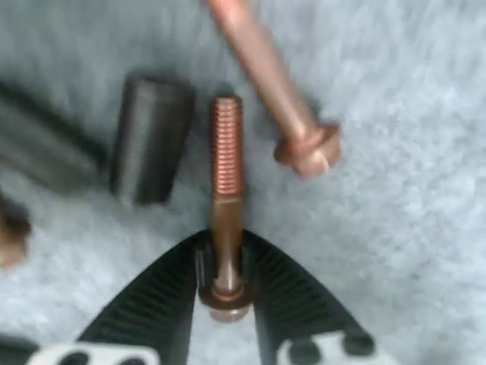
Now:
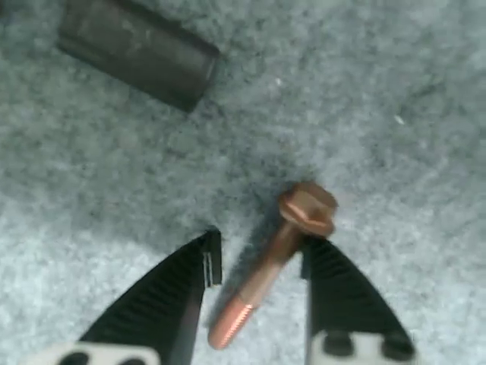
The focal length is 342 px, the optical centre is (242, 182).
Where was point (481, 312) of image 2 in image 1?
out of view
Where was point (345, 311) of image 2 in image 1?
on the gripper
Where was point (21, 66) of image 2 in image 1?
out of view
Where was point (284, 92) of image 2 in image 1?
hidden
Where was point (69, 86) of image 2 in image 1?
out of view
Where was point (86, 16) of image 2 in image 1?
out of view
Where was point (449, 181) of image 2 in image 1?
out of view
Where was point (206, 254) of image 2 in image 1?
on the gripper
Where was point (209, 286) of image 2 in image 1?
on the gripper
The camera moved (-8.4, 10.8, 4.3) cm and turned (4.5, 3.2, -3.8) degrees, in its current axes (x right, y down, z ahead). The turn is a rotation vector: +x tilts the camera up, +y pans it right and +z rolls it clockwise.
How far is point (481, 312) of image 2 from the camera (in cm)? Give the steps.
Same point in image 1: out of view, so can't triangulate
Depth by eye ≈ 15.0 cm
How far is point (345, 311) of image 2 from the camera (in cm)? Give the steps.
Same point in image 1: it moves with the camera, so can't triangulate
Depth by eye ≈ 8.4 cm
